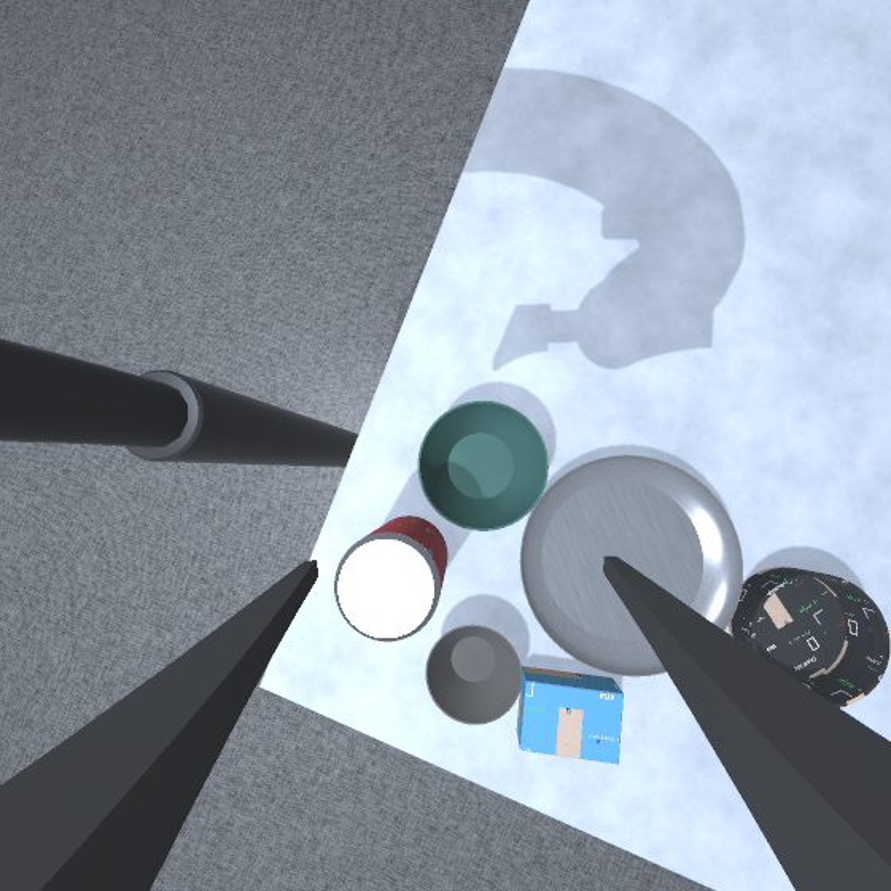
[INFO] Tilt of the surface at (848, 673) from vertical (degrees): 5
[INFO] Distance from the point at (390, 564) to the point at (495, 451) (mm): 156
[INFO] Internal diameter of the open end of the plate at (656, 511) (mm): 189
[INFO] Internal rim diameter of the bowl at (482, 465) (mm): 105
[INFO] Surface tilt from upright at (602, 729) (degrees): 90
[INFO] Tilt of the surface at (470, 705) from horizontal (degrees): 55
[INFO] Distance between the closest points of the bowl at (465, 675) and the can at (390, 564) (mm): 32
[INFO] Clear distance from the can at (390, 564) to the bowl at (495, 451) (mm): 17
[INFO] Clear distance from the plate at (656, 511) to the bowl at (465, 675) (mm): 31
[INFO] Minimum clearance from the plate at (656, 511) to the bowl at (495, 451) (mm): 15
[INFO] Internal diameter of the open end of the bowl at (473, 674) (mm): 79
